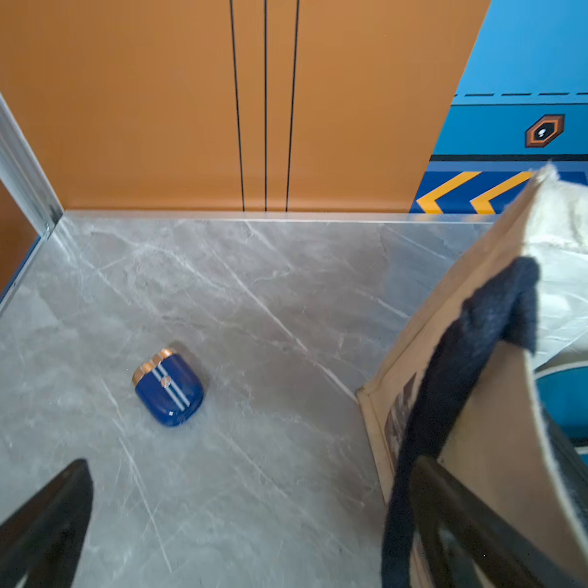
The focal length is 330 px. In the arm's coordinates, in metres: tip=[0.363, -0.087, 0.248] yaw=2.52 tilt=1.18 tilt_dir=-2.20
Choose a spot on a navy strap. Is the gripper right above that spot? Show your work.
Navy strap: pixel (471, 346)
Going straight down, the gripper lands at: (254, 549)
Gap right in the image ≈ 0.070 m
Gap up in the image ≈ 0.031 m
Image right, in the arm's axes = (cos(yaw), sin(yaw)) = (cos(2.52), sin(2.52)) = (-0.813, 0.582)
Image up, in the arm's axes = (-sin(yaw), cos(yaw)) = (-0.582, -0.813)
Move = gap right × image right + gap up × image up = 0.070 × (-0.813, 0.582) + 0.031 × (-0.582, -0.813) = (-0.075, 0.016) m
Target = tip + move = (0.363, -0.087) + (-0.075, 0.016) = (0.288, -0.071) m
Length of the move = √((-0.075)² + 0.016²) = 0.077 m
Lined up (within 0.02 m)? 0.077 ≥ 0.02, so no
